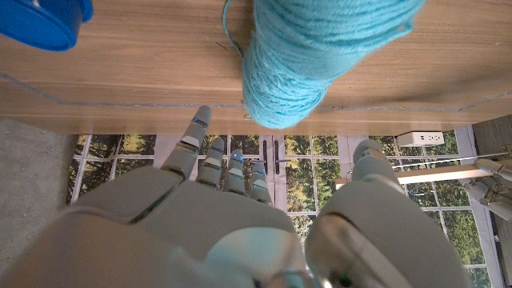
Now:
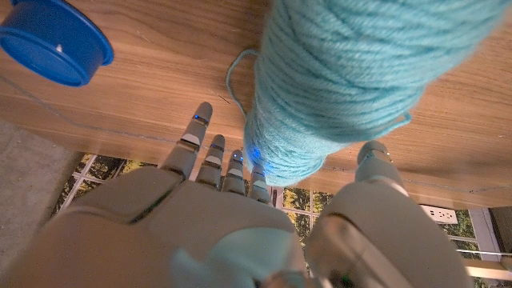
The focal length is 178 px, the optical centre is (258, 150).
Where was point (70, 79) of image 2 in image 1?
[53, 42]
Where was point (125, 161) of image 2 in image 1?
[122, 136]
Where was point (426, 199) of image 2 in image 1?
[417, 125]
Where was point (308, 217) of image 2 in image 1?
[309, 160]
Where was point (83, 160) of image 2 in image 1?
[80, 142]
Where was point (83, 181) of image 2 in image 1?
[86, 162]
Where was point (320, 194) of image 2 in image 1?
[319, 137]
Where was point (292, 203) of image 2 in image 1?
[293, 150]
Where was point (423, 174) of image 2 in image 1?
[418, 99]
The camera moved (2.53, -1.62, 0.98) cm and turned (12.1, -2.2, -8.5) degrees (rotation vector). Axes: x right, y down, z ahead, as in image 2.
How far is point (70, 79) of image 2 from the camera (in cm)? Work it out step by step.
Match in image 1: (53, 42)
Lens distortion: small, but non-square pixels can throw off triangulation
Depth by eye: about 20.2 cm
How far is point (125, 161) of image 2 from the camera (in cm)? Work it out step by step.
Match in image 1: (122, 136)
Lens distortion: small
Corrected for the turn = (122, 136) rotated by (-12.1, 2.2, 8.5) degrees = (134, 155)
Shift in x = 134 - 125 = 9 px, too small to triangulate
Depth by eye: about 66.9 cm
